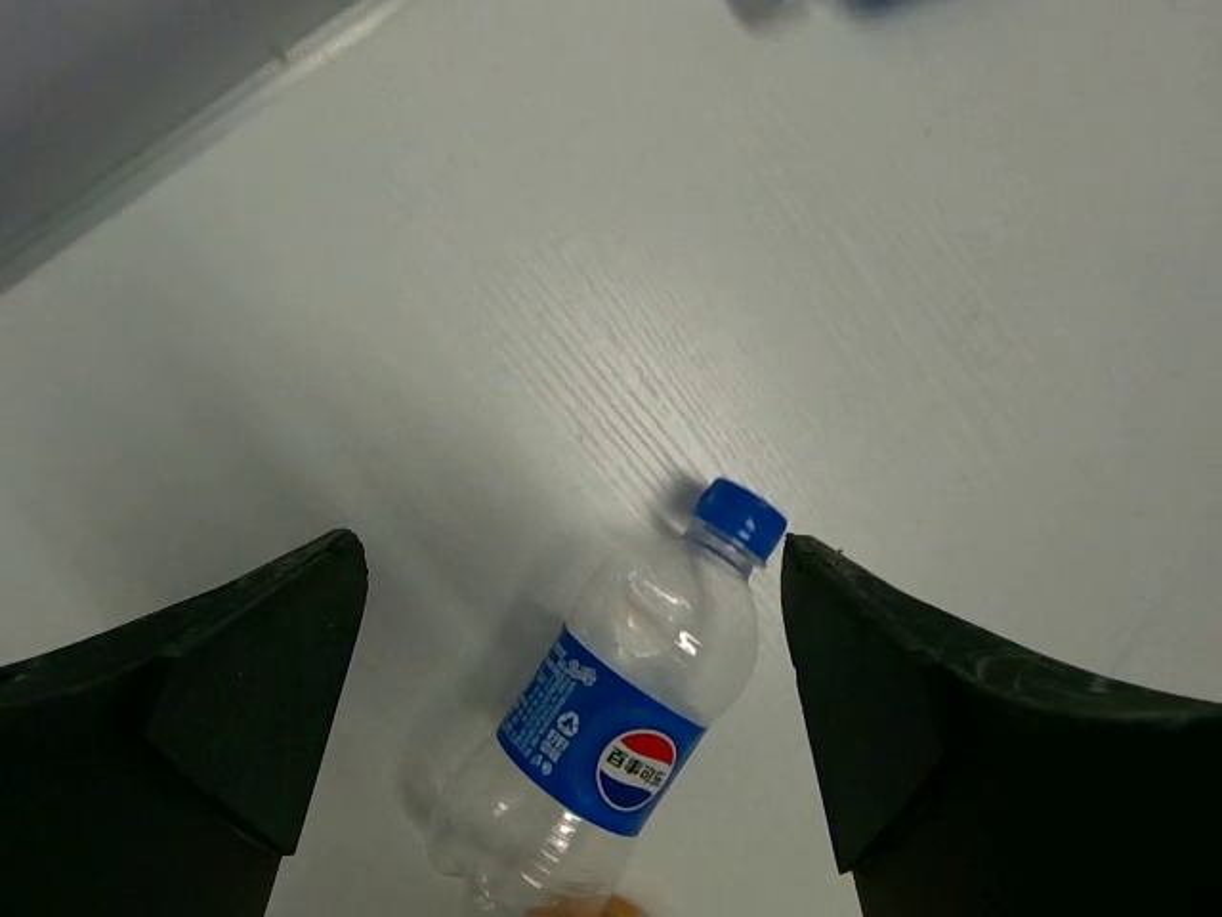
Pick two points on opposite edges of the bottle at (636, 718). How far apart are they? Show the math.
Actual span ~ 5.3 cm
Opposite edges: (545, 660), (690, 753)
Span in pixels = sqrt((690 - 545)**2 + (753 - 660)**2) = 172 px
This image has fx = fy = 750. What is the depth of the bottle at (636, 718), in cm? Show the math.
Depth = focal length * actual span / span in pixels = 750 * 5.3 / 172 = 23.1 cm
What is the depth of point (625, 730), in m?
0.22
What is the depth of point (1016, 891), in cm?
6.9
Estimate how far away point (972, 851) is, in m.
0.07
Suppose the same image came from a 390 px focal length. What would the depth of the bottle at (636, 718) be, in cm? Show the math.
Depth = focal length * actual span / span in pixels = 390 * 5.3 / 172 = 12.0 cm
